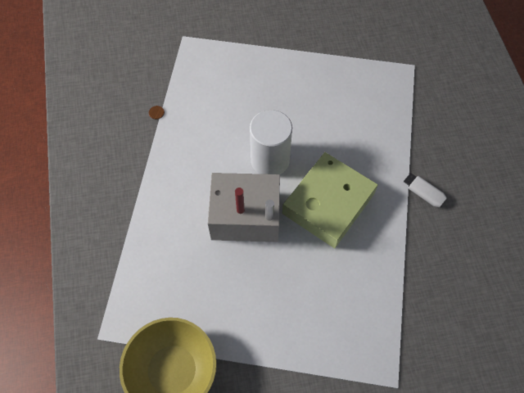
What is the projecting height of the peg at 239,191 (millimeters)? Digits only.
44
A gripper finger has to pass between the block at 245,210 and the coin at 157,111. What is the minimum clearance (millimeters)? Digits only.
122
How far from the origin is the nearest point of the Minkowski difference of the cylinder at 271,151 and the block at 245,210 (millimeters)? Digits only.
20
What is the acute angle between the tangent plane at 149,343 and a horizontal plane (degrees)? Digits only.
50
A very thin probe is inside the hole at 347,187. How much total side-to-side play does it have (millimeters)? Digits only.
9
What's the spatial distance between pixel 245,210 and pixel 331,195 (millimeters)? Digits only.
100
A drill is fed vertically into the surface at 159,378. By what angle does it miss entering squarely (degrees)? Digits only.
0
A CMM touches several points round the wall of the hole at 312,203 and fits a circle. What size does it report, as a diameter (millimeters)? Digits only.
15
